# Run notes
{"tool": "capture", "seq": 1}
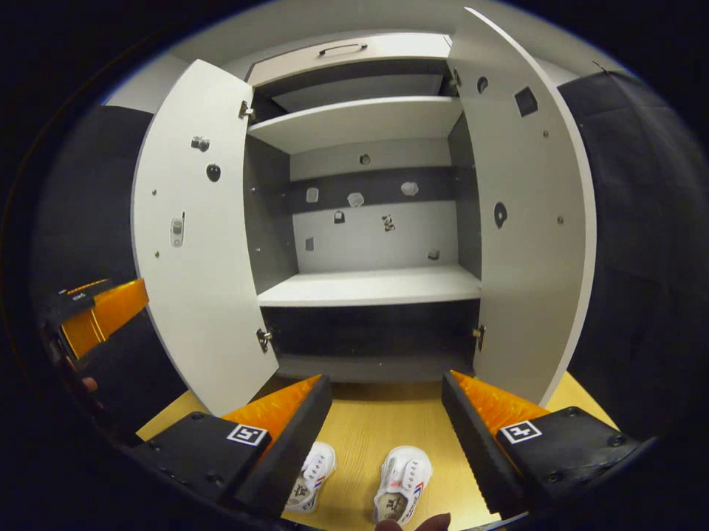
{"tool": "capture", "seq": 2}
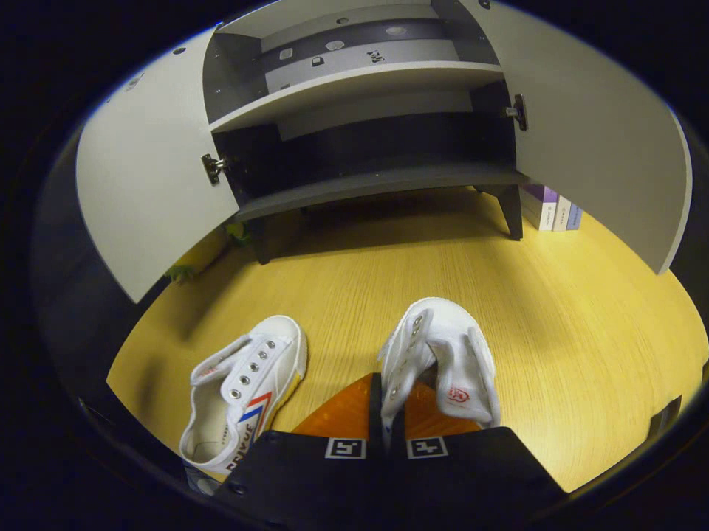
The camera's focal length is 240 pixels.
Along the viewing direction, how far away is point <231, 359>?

17.6 cm

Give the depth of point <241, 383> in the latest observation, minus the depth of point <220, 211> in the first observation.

-21.4 cm

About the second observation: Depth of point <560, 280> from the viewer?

22.2 cm

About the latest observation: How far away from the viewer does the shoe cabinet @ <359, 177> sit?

35.4 cm

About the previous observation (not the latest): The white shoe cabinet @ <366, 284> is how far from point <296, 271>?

30.0 cm

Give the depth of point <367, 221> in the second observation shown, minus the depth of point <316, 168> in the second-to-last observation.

-20.1 cm

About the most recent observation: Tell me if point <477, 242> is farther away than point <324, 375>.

Yes

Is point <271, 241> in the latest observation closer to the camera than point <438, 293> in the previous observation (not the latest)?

No

